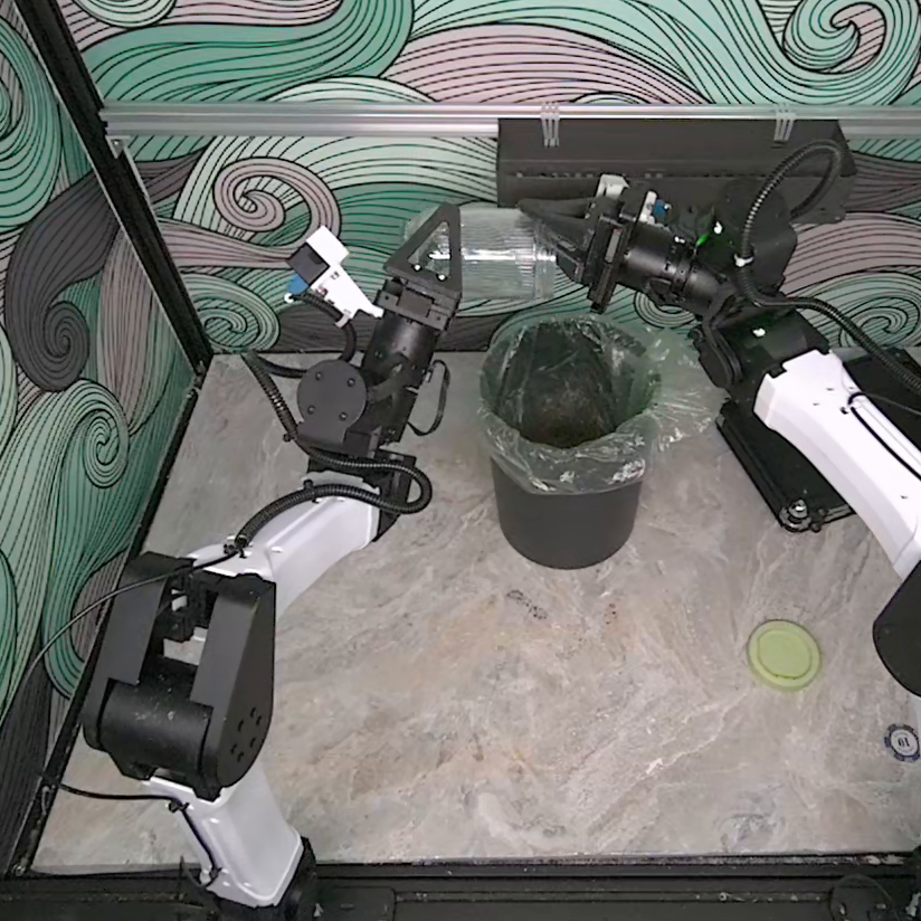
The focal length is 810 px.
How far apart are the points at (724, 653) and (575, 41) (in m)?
0.711
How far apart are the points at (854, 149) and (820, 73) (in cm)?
11.6
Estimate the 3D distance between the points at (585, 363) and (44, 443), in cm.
61.6
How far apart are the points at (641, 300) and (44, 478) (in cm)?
80.0
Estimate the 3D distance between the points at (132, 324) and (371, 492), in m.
0.624
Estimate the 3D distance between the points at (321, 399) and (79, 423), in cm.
51.8
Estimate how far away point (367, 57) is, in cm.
93.4
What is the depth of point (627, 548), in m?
1.025
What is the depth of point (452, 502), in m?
1.072
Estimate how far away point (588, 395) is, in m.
1.009
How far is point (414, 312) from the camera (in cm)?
67.0
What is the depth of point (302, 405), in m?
0.628
